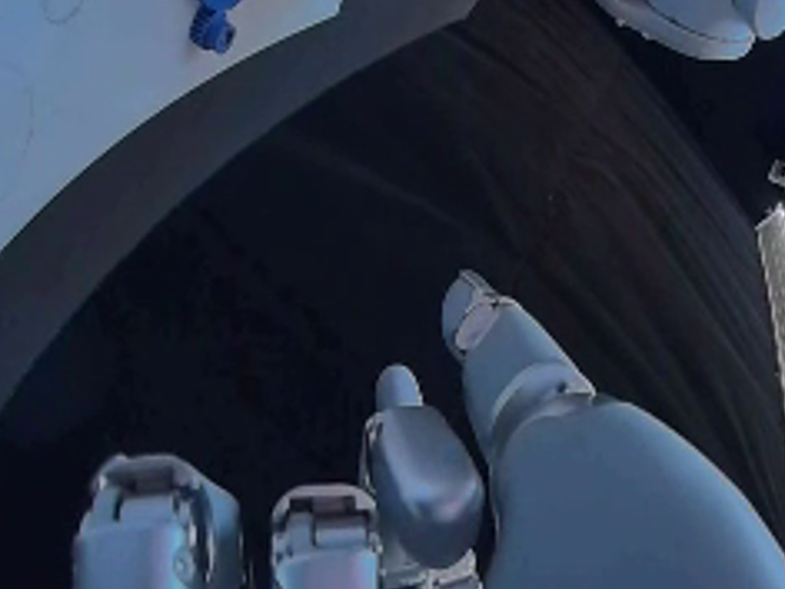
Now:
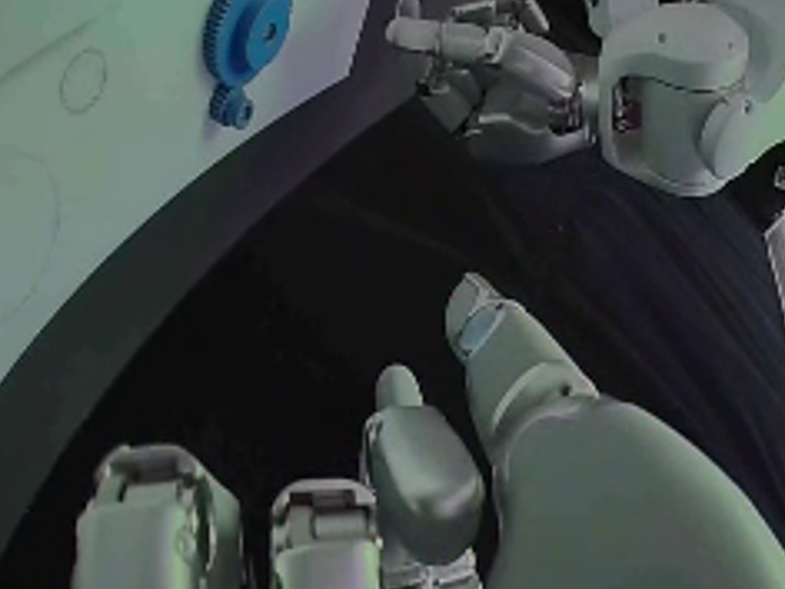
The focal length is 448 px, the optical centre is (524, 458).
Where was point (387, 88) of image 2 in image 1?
[378, 29]
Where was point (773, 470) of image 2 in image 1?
[751, 461]
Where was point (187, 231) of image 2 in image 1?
[163, 157]
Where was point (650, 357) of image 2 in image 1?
[633, 335]
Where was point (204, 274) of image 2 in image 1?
[179, 206]
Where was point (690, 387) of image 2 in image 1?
[672, 369]
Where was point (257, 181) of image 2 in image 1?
[238, 114]
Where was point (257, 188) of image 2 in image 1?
[238, 121]
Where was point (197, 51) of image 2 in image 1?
out of view
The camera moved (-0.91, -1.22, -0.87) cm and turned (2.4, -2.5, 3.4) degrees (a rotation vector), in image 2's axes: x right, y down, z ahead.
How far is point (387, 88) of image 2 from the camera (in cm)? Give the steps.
Match in image 1: (378, 29)
Lens distortion: too large to triangulate
Estimated depth ≈ 43.1 cm
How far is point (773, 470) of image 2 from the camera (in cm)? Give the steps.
Match in image 1: (751, 461)
Lens distortion: too large to triangulate
Estimated depth ≈ 126.6 cm
